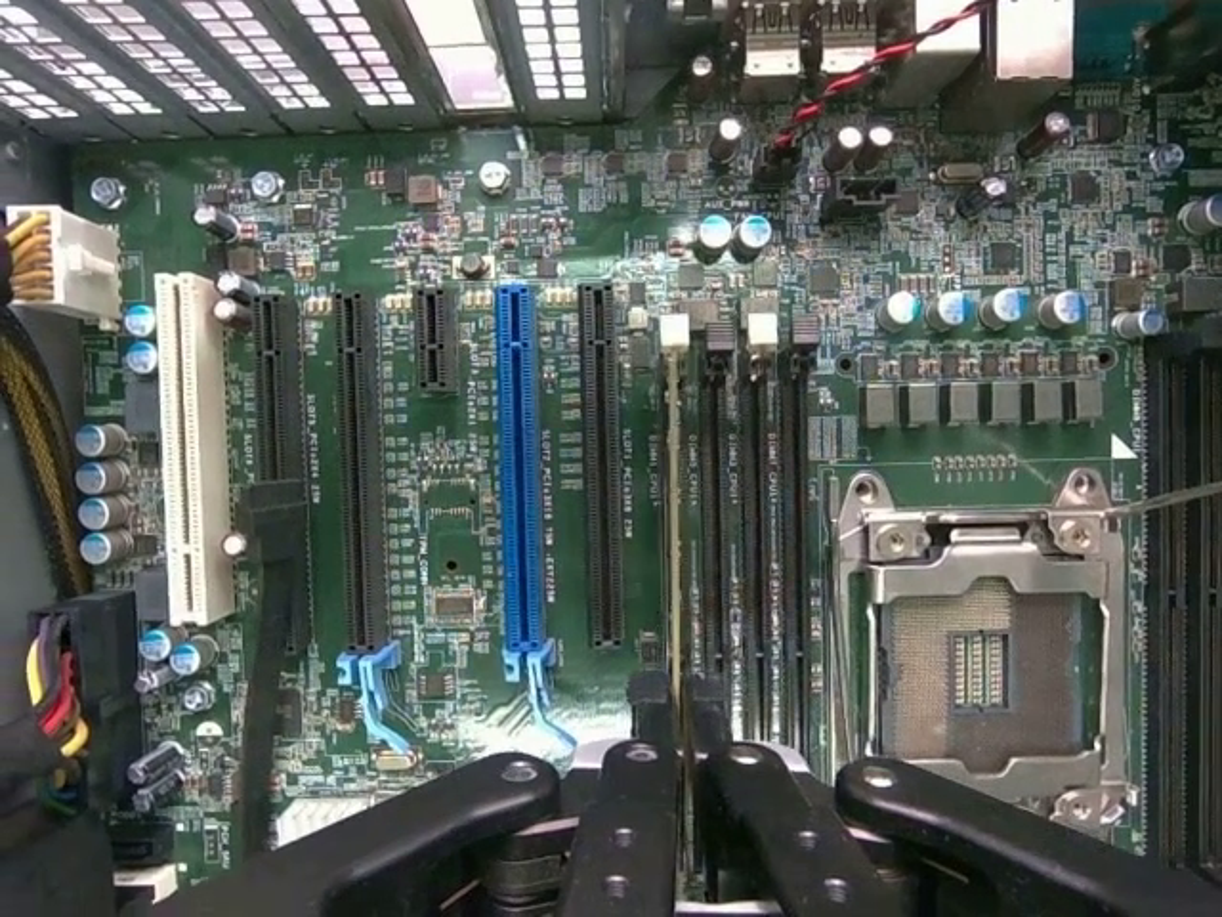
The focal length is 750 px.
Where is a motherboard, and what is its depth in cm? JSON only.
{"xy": [613, 405], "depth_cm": 18.9}
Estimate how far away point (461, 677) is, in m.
0.197
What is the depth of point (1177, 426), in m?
0.189
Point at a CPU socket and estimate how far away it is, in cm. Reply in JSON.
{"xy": [982, 619], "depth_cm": 19.2}
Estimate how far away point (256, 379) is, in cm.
18.7
